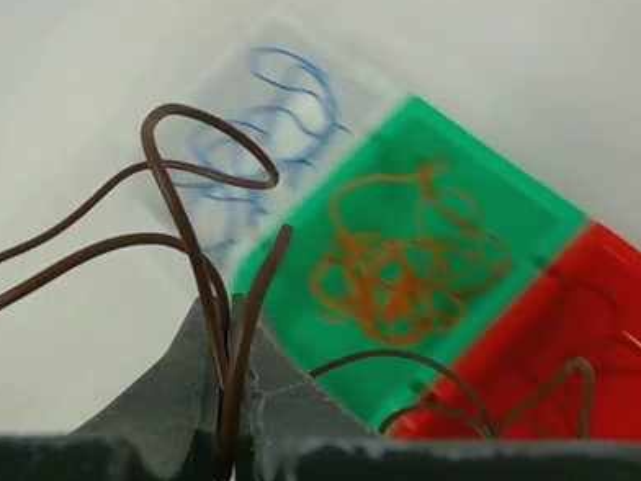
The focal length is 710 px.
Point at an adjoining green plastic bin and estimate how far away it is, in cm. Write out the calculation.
Pixel: (417, 143)
Endpoints: (328, 179), (484, 329)
Span in the image = sqrt((484 - 328)^2 + (329 - 179)^2) = 216 px
Real span: about 11.8 cm
Depth = focal length * real span / span in the image = 710 * 11.8 / 216 = 38.8 cm
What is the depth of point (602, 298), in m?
0.39
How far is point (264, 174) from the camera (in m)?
0.50
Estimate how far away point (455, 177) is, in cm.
42.1
